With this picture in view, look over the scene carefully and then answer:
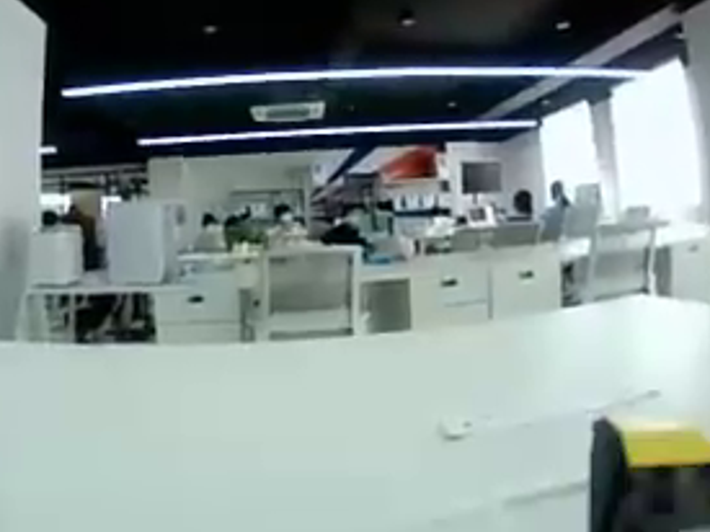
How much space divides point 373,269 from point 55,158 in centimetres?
395.5

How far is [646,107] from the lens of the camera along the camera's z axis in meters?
5.497

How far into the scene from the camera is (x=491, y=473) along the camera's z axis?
48.3 centimetres

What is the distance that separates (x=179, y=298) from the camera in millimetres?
2452

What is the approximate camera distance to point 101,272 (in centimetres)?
272.3

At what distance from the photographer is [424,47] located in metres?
4.854

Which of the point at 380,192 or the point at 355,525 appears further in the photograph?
the point at 380,192

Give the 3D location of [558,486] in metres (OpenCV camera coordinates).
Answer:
(0.185, 0.200, 0.435)

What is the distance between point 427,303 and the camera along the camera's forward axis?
2.623 meters

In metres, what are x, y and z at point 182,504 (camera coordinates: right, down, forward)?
(-0.145, 0.219, 0.437)

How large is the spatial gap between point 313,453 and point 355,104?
4996 mm

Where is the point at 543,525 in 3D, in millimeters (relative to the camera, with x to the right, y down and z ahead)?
(153, 208, 378)

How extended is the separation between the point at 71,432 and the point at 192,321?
191.9 centimetres

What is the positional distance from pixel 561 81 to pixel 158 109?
4.444 metres

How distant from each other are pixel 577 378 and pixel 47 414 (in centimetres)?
73.8

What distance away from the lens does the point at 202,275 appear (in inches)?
98.09

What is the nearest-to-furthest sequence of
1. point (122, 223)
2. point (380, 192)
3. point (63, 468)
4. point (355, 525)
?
point (355, 525)
point (63, 468)
point (122, 223)
point (380, 192)

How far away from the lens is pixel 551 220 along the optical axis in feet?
16.527

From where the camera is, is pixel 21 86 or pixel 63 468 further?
pixel 21 86

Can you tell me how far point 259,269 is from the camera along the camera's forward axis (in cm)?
240.6

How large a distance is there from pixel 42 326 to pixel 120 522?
3.181 meters

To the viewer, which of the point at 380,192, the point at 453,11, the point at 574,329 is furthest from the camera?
the point at 380,192

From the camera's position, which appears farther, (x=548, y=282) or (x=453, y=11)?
(x=453, y=11)
